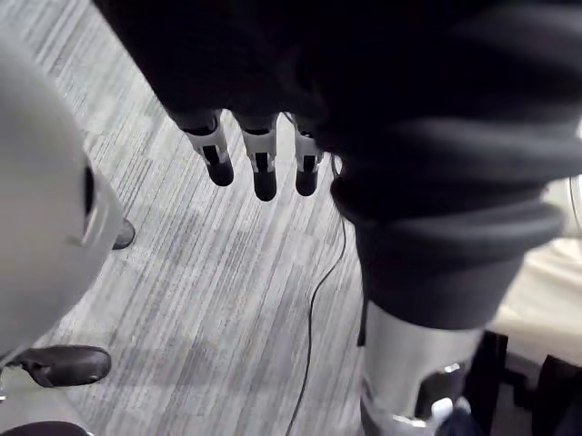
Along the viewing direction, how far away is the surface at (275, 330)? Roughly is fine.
about 74 centimeters
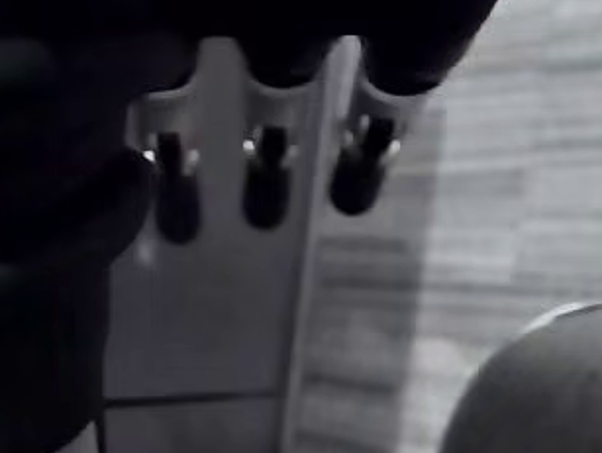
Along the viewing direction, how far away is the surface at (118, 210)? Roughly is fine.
about 6 centimeters
